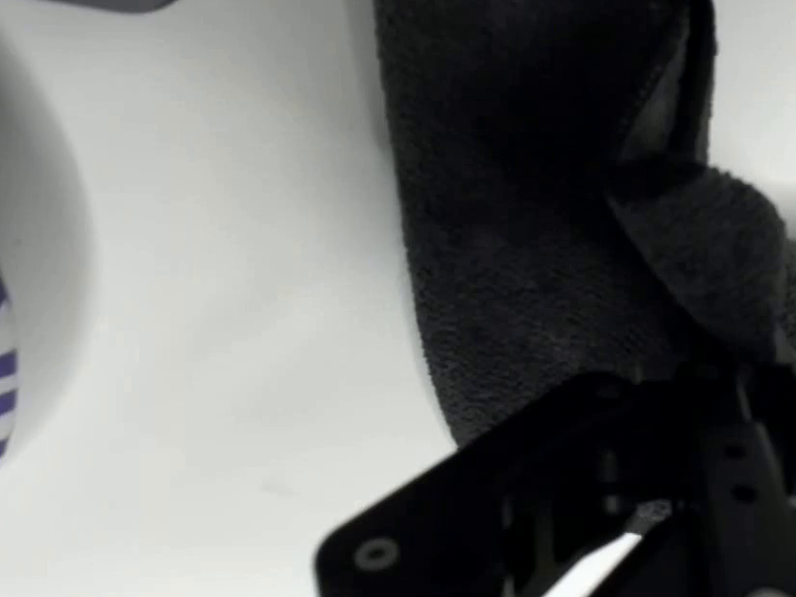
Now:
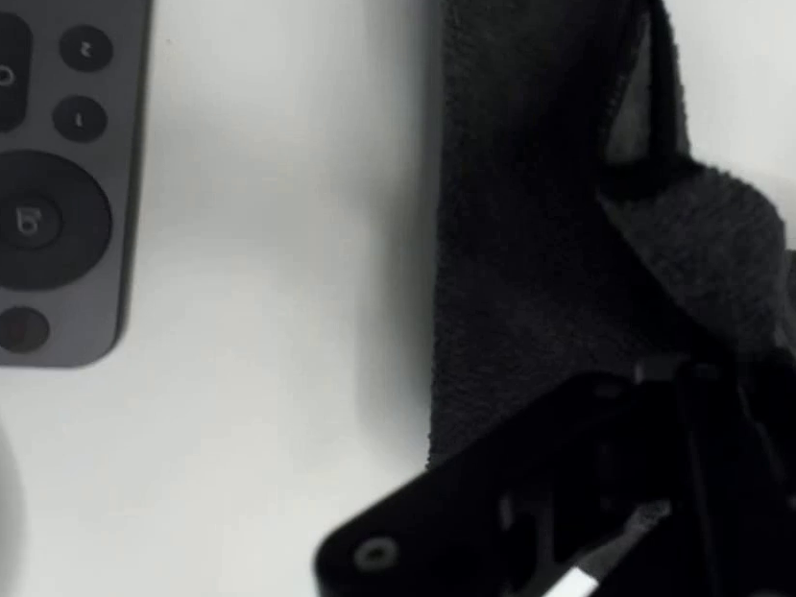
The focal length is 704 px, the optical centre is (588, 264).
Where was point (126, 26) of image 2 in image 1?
out of view
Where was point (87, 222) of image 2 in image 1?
out of view
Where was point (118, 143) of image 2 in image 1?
out of view
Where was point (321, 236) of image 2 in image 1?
out of view
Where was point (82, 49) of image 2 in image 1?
out of view
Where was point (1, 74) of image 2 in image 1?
out of view
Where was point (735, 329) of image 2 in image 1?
on the gripper
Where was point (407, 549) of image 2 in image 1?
on the gripper
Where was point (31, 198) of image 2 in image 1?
out of view
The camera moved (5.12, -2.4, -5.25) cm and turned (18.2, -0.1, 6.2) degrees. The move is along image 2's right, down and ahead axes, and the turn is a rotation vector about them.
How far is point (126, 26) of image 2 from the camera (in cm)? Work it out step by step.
Match in image 1: out of view, so can't triangulate
Depth ≈ 19.6 cm
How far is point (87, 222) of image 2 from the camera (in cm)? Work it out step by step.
Match in image 1: out of view, so can't triangulate
Depth ≈ 19.6 cm
